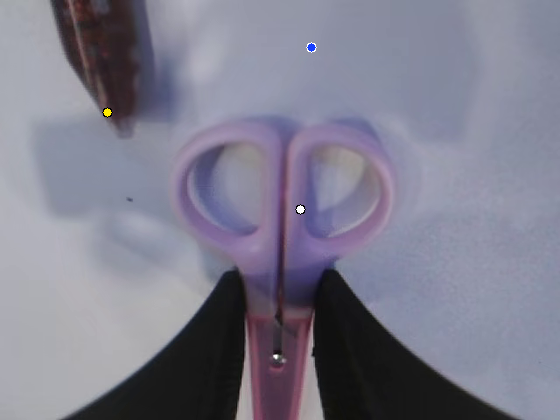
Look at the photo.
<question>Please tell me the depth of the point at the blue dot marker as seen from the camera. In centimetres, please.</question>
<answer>Around 9.1 cm.</answer>
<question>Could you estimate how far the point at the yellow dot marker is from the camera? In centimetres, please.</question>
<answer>8.8 cm or so.</answer>
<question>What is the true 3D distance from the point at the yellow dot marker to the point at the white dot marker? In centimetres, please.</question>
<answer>Around 4.8 cm, point to point.</answer>
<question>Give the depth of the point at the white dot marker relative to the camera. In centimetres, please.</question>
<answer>Depth: 10.4 cm.</answer>
